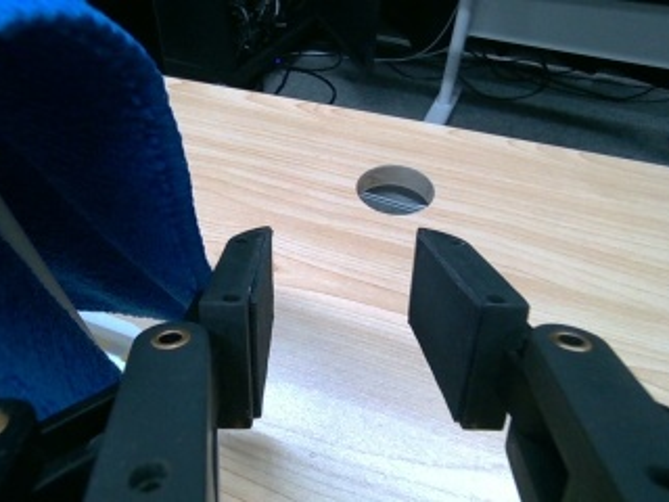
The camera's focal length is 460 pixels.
Question: does the camera sit more than 20 inches from the spot at (373, 214)
Write 1 for yes and 0 for no.
Answer: 0

Question: distance camera the spot at (389, 354)
Use inches.
Answer: 8.5 inches

Question: How much depth separates the spot at (174, 400) from the spot at (634, 260) (inches)?
Answer: 7.9 inches

Question: How far does the spot at (373, 438) lie from the point of view of this shot (inches)?
Answer: 7.4 inches

